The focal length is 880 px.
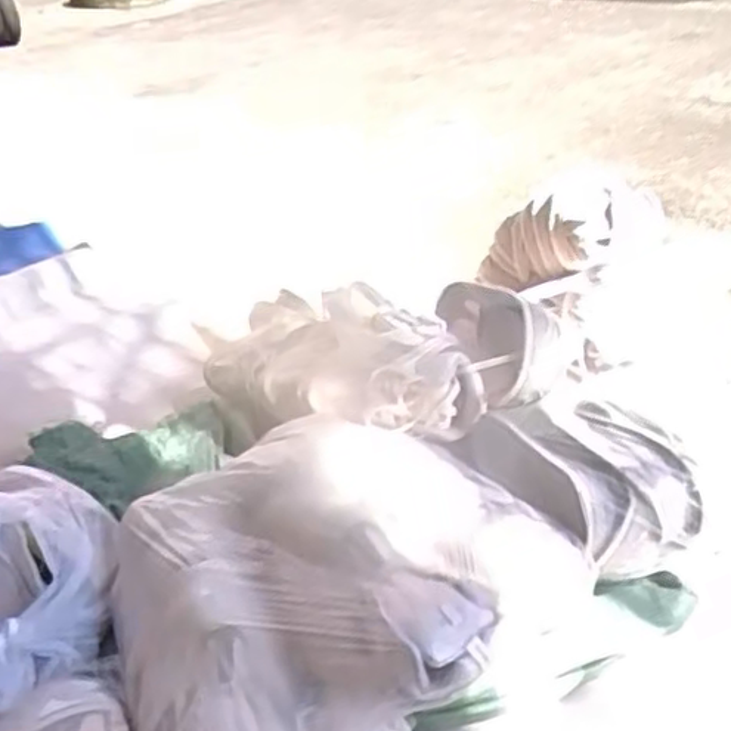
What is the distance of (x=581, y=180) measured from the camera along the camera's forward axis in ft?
4.27

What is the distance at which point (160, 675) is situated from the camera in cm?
81.5

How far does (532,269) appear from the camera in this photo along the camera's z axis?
129.8 centimetres

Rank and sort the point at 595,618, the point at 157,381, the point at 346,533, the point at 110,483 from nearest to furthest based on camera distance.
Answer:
the point at 346,533
the point at 595,618
the point at 110,483
the point at 157,381

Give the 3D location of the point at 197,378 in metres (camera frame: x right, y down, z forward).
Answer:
(-0.290, 0.023, 1.521)

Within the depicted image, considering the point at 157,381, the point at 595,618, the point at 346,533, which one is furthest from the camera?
the point at 157,381

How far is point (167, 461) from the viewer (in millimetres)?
1285

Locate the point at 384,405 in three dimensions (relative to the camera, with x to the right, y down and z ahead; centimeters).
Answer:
(2.3, 4.8, 105.8)

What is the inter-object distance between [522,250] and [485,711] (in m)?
0.69

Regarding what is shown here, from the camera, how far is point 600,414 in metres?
1.03

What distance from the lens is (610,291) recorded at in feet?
3.71

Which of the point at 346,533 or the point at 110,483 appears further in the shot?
the point at 110,483

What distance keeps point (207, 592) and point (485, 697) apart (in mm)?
300

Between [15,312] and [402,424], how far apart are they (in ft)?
3.71

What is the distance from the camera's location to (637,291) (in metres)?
1.14

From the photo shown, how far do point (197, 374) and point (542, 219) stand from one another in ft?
2.10

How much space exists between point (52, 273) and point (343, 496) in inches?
46.80

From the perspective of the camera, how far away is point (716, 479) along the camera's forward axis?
109.3cm

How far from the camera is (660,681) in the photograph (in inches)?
37.81

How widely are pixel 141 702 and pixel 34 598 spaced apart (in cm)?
14.5

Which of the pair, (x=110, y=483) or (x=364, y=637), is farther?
(x=110, y=483)

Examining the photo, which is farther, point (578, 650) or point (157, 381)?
point (157, 381)

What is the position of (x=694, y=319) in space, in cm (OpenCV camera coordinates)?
(44.3, -6.2, 119.0)
